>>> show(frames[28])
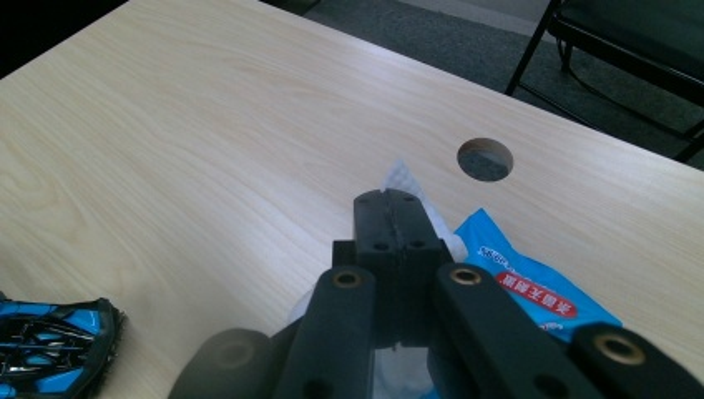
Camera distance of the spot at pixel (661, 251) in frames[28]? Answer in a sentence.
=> It's 10.6in away.
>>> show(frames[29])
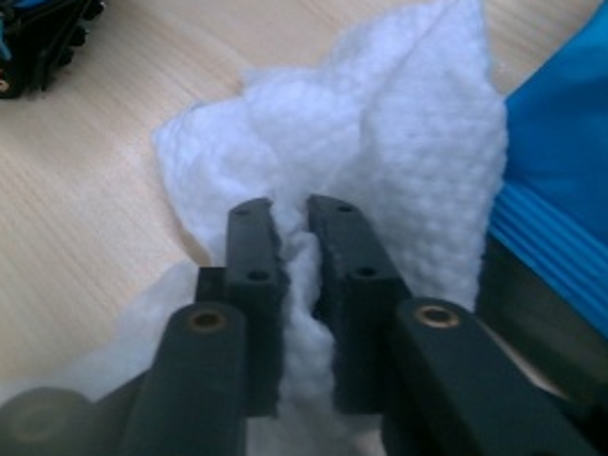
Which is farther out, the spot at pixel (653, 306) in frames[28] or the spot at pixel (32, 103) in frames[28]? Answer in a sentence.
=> That would be the spot at pixel (32, 103) in frames[28].
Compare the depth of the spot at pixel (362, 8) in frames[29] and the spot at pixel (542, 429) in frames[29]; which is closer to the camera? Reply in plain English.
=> The spot at pixel (542, 429) in frames[29], by the look of it.
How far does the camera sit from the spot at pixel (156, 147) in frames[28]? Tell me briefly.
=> Approximately 14.6in.
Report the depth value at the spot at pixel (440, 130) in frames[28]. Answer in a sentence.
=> The depth is 13.7in.
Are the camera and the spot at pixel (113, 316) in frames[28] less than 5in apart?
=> no
